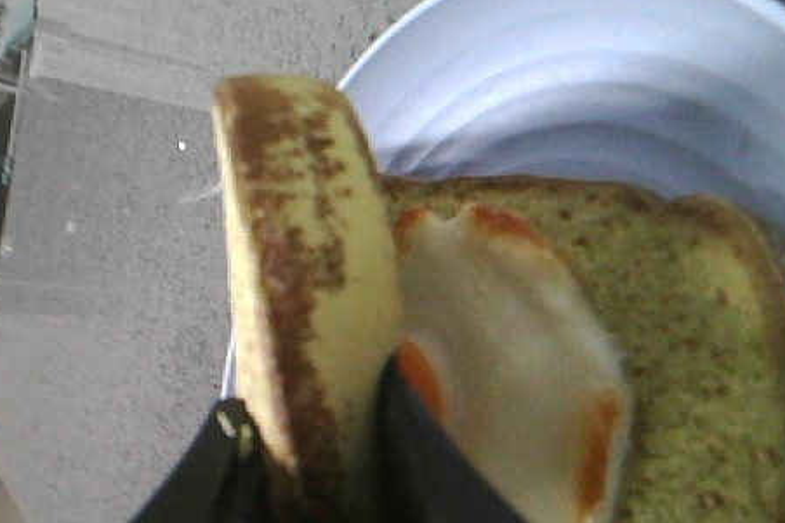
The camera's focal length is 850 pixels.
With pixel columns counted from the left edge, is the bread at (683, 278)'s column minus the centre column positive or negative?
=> positive
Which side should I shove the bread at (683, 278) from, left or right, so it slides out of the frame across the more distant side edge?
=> right
